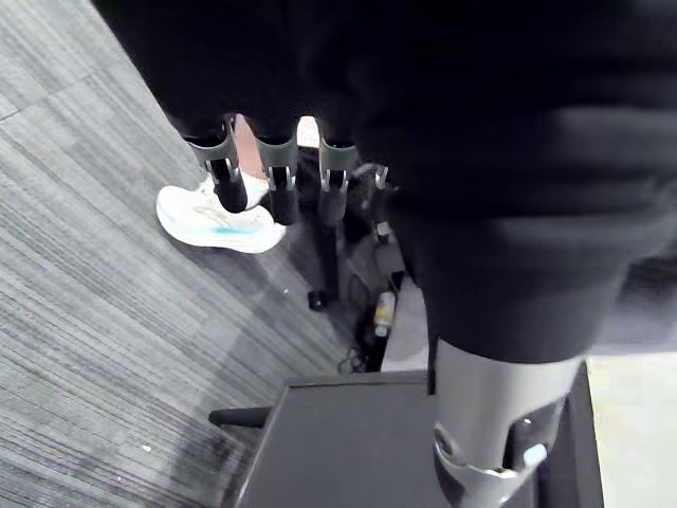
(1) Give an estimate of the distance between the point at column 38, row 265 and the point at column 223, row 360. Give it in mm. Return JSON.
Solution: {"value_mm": 342}
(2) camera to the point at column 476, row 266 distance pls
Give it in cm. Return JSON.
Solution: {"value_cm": 5.1}
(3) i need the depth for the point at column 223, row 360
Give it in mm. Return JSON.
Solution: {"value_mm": 666}
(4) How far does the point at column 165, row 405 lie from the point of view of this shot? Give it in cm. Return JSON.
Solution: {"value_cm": 57.1}
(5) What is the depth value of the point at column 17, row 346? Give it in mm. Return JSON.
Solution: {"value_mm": 450}
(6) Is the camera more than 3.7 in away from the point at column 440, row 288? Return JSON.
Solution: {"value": false}
